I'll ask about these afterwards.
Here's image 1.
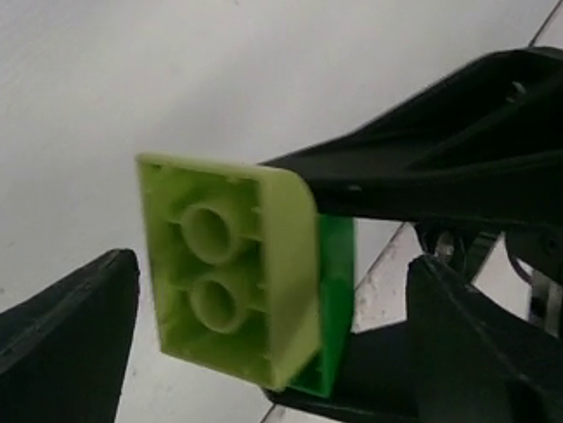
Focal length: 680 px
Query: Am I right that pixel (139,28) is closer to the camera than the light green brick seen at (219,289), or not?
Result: No
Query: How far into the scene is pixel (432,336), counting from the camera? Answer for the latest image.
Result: 0.120 metres
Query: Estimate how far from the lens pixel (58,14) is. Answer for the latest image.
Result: 0.281 metres
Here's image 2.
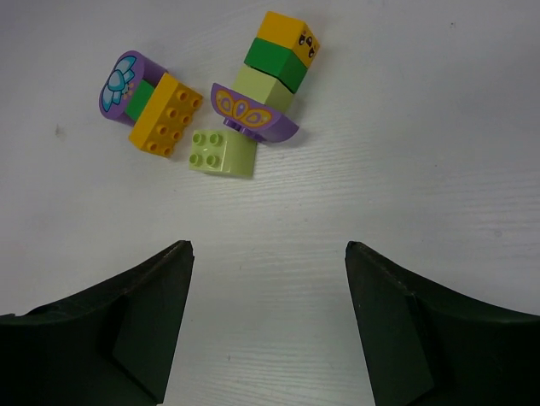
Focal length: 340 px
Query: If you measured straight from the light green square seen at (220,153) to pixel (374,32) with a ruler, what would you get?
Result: 0.135 metres
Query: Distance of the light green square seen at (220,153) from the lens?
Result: 0.249 metres
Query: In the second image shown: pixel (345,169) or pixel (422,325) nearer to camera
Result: Pixel (422,325)
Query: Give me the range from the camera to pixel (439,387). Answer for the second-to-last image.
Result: 0.116 metres
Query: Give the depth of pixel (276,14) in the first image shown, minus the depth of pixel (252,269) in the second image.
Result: 0.123 metres
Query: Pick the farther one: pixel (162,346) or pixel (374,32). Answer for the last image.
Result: Pixel (374,32)
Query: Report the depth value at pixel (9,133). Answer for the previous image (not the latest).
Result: 0.276 metres
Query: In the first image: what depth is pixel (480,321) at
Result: 0.101 metres
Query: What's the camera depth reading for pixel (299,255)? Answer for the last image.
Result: 0.236 metres
